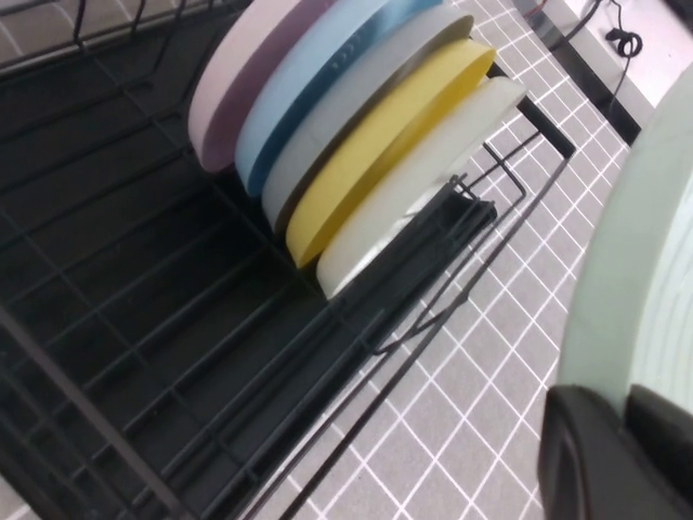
Query: Of the point at (112, 306) and the point at (639, 247), which is a longer way from the camera?
Result: The point at (112, 306)
Query: Compare the depth of the rack located at (130, 325) and the point at (374, 327). Which is farther?
Result: The point at (374, 327)
Query: Compute the depth of the point at (125, 50) in camera coordinates.
Result: Roughly 48.7 centimetres
Query: camera to the point at (419, 141) distance pls
Result: Roughly 35.6 centimetres
Query: How far from the camera would you say the point at (18, 177) is?
Result: Roughly 39.8 centimetres
Query: In this picture, how far from the camera is the point at (68, 95)?
Result: Roughly 44.5 centimetres
